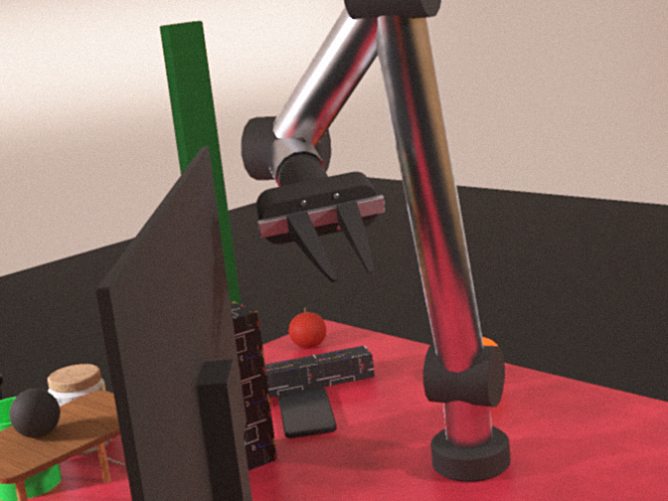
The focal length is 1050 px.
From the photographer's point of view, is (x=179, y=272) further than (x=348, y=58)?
No

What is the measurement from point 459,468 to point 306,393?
35.8 cm

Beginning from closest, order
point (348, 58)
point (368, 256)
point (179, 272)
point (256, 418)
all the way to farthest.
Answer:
point (179, 272), point (368, 256), point (348, 58), point (256, 418)

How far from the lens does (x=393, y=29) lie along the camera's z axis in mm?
1030

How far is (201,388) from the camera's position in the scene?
2.873 feet

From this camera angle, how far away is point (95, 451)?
1.44 metres

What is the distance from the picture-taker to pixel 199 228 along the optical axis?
0.99 meters

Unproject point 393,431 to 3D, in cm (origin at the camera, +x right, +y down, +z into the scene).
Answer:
(7.9, 24.2, 140.2)

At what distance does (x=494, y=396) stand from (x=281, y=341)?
0.62m

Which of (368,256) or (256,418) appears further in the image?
(256,418)

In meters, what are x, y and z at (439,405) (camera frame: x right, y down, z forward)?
(0.148, 0.216, 1.470)

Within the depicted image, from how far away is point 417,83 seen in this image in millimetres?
1055

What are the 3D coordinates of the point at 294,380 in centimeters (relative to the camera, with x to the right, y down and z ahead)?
(-5.8, 19.3, 156.3)

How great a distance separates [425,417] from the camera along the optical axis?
143.7 centimetres

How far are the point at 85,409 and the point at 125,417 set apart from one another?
2.212 feet

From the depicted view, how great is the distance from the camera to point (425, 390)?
1.25 meters

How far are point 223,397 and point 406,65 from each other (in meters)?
0.39

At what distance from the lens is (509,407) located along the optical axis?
143.9cm

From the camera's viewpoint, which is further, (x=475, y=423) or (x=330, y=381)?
(x=330, y=381)

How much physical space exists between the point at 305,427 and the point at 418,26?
2.022 feet

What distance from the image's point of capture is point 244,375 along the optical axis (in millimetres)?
1308

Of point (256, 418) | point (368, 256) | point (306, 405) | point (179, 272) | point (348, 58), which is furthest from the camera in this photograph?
point (306, 405)
